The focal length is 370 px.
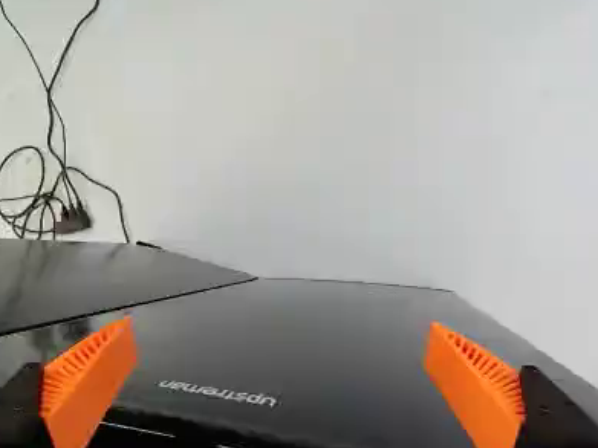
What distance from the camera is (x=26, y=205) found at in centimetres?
120.4

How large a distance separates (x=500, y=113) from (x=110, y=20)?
45.14 inches

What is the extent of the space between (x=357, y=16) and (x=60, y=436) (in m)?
1.057

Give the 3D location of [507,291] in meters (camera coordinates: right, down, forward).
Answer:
(0.464, 0.152, 0.826)

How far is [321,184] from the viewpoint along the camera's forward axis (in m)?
0.949

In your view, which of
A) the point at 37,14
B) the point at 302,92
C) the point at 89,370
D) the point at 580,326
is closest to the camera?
the point at 89,370

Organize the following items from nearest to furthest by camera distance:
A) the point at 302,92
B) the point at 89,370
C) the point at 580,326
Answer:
1. the point at 89,370
2. the point at 580,326
3. the point at 302,92

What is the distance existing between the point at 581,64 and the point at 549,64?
62 millimetres

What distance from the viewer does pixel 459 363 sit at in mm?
150

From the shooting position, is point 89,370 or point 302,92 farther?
point 302,92

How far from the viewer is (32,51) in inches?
48.36

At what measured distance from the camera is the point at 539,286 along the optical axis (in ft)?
2.663

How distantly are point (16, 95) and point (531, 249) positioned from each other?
1620mm

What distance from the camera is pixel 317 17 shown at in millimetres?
984

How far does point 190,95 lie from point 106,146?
12.56 inches

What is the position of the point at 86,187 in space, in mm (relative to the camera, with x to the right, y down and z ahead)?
(-676, -115, 1143)

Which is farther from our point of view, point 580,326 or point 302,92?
point 302,92

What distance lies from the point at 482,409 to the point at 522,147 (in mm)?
864

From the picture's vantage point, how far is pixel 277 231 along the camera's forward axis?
3.181 feet

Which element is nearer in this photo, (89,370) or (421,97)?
(89,370)

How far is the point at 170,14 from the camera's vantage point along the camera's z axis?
1097mm

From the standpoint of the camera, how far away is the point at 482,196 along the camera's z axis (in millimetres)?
856

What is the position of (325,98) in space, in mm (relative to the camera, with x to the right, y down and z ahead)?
(65, -319, 964)
